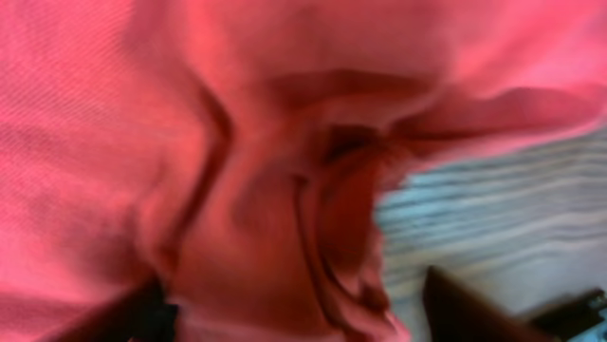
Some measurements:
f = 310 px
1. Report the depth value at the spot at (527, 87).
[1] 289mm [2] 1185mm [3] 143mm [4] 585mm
[3]
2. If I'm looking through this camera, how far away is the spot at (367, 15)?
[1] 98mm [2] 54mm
[1]
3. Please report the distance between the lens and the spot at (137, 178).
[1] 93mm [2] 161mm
[1]
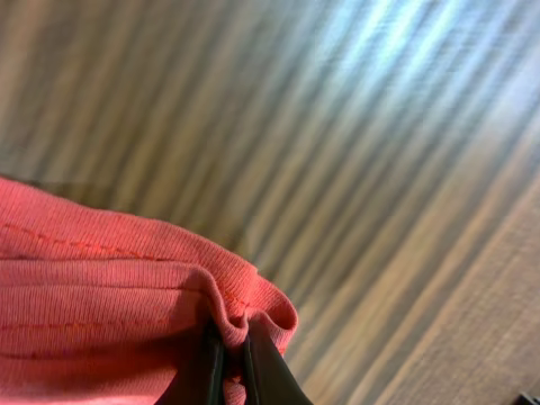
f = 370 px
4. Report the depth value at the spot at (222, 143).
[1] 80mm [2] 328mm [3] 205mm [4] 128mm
[1]
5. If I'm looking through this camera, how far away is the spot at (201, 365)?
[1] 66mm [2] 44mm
[1]
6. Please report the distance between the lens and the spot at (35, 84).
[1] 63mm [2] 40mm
[1]
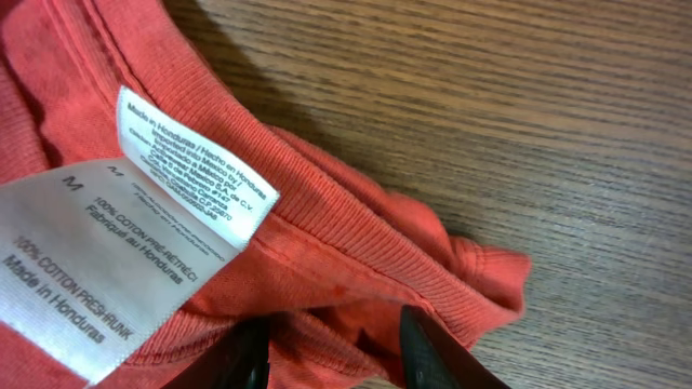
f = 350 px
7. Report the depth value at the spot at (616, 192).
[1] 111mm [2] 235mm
[1]
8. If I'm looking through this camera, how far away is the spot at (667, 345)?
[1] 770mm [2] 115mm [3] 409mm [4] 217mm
[2]
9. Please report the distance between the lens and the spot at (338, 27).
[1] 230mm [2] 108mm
[2]
